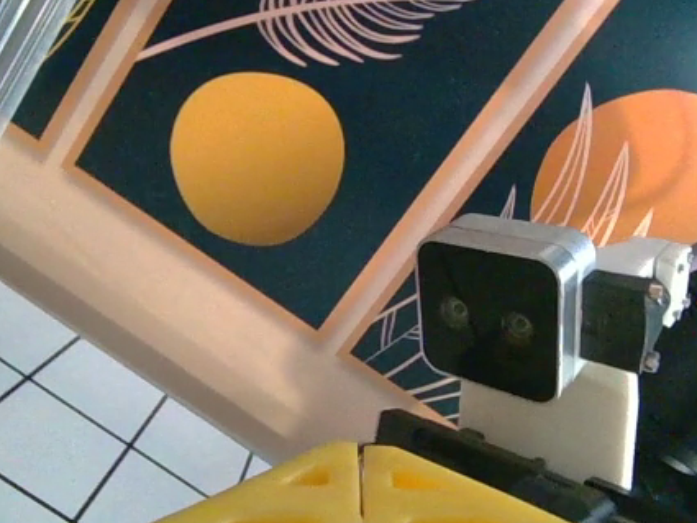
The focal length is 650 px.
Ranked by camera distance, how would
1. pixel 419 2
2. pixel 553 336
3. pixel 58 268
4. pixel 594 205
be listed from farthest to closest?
pixel 58 268 > pixel 594 205 > pixel 419 2 > pixel 553 336

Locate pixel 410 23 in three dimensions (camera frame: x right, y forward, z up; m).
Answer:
(0.060, 0.615, 0.228)

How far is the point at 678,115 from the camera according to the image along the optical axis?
623mm

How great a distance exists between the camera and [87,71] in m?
0.644

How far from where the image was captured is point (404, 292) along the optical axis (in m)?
0.686

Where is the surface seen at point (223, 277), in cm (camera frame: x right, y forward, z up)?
(-13.2, 69.1, -1.7)

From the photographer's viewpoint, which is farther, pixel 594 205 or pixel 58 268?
pixel 58 268

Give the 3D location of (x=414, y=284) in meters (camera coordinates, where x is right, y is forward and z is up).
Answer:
(0.071, 0.702, -0.024)

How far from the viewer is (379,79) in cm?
63.1

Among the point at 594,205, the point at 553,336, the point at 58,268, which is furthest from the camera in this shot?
the point at 58,268

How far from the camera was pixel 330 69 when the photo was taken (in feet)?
2.070

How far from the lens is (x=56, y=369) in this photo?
0.562m

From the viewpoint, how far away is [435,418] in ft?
2.359

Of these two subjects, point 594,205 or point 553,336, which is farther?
point 594,205

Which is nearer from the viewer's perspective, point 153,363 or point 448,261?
point 448,261

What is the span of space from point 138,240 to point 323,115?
236 millimetres

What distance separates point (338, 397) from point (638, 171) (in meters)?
0.391

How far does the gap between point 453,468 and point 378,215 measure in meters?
0.498

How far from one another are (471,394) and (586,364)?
0.038m

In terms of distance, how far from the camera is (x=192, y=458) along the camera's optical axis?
0.578m

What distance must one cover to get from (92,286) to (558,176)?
19.73 inches

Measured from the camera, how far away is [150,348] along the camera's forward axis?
71.7cm

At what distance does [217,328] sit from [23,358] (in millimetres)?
206
